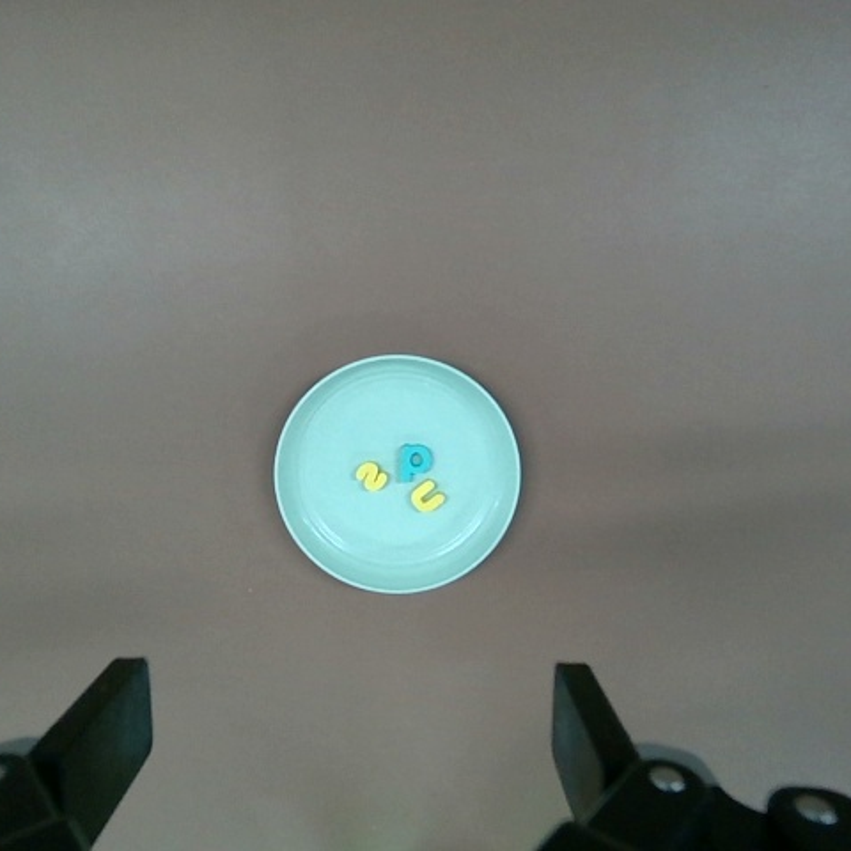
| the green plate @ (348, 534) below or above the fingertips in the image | above |
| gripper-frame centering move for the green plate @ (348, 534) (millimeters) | left 32 and down 78 |
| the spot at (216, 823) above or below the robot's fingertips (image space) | below |
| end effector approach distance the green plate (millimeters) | 413 |
